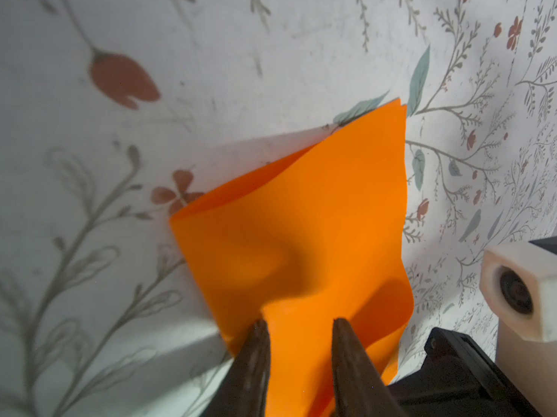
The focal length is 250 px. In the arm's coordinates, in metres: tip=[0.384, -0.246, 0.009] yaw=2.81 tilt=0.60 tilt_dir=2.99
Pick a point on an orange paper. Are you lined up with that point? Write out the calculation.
Orange paper: at (290, 240)
Going straight down, the gripper lands at: (288, 318)
Offset right in the image ≈ 0.001 m
Offset up in the image ≈ 0.033 m
Image right, in the arm's axes = (cos(yaw), sin(yaw)) = (cos(2.81), sin(2.81)) = (-0.946, 0.326)
Image up, in the arm's axes = (-sin(yaw), cos(yaw)) = (-0.326, -0.946)
Move = offset right * image right + offset up * image up = 0.001 * (-0.946, 0.326) + 0.033 * (-0.326, -0.946) = (-0.012, -0.031) m
Target = tip + move = (0.384, -0.246) + (-0.012, -0.031) = (0.372, -0.277) m
Length of the move = sqrt((-0.012)^2 + (-0.031)^2) = 0.033 m
Lined up (within 0.02 m)? 0.033 >= 0.02, so no
